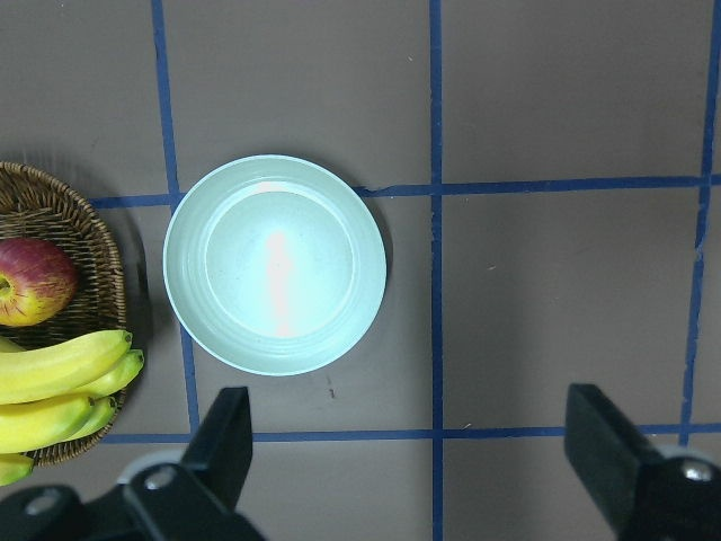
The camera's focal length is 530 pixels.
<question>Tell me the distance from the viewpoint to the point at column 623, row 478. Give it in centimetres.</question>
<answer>11.1</answer>
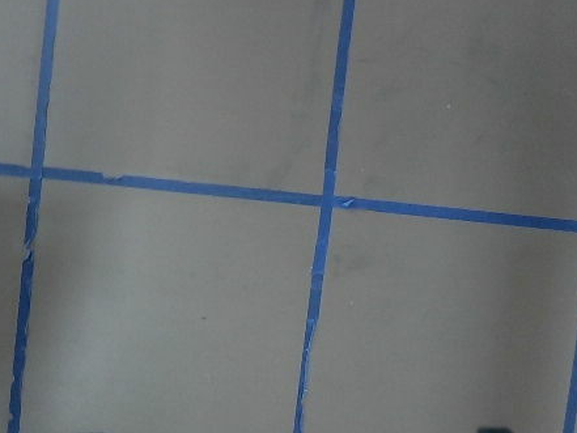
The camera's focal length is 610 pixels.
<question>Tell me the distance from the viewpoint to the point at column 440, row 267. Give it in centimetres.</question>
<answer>52.9</answer>
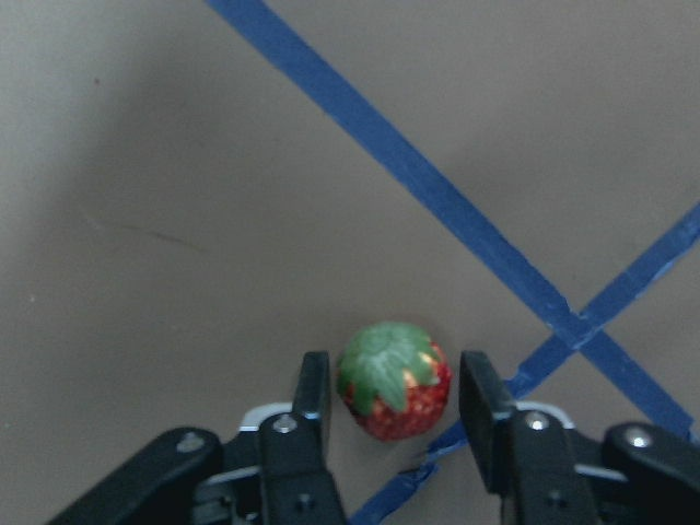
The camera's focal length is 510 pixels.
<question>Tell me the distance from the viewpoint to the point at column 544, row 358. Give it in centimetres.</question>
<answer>16.2</answer>
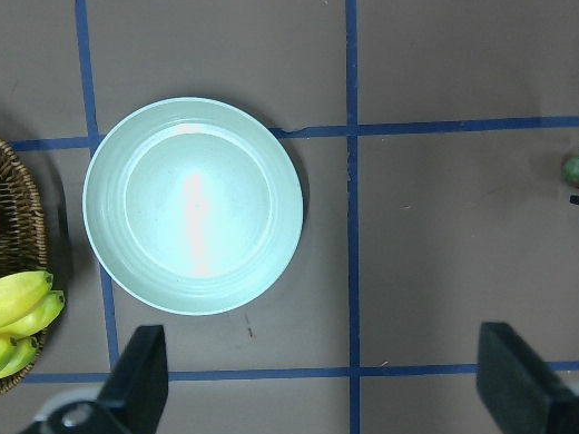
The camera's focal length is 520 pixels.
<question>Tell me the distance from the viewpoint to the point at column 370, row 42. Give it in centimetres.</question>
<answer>45.9</answer>
